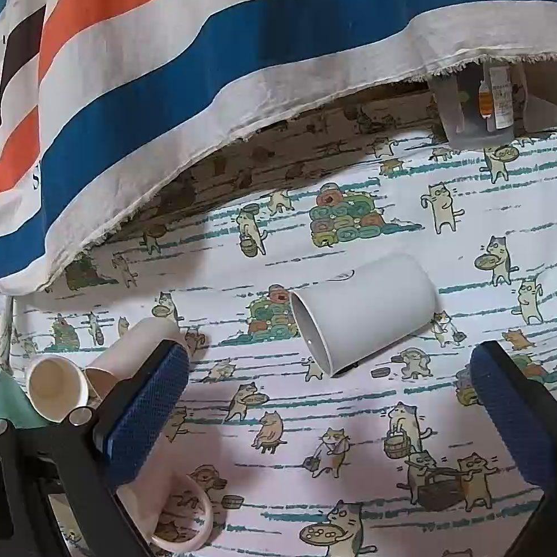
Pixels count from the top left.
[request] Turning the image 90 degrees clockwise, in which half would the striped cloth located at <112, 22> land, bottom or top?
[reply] top
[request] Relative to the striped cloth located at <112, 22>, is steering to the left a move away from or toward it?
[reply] toward
